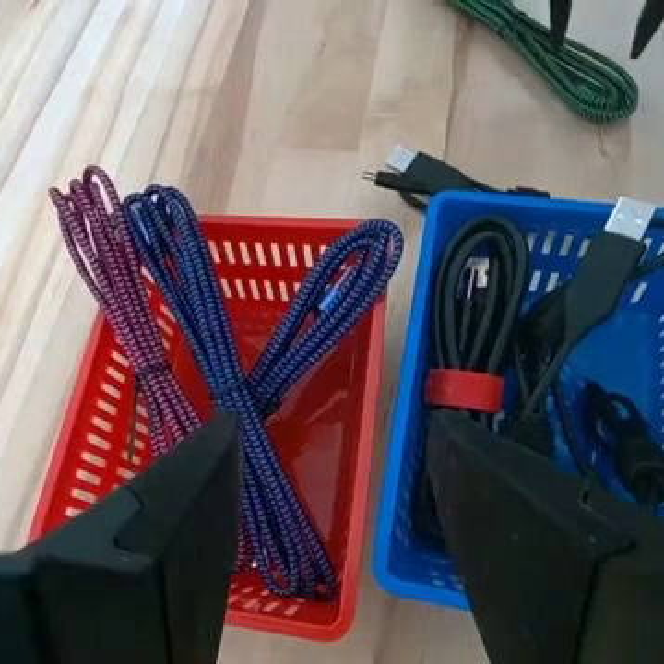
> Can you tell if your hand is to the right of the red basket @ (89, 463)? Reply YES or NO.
YES
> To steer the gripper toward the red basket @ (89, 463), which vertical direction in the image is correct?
down
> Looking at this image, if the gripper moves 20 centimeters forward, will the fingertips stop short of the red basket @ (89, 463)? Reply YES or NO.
NO
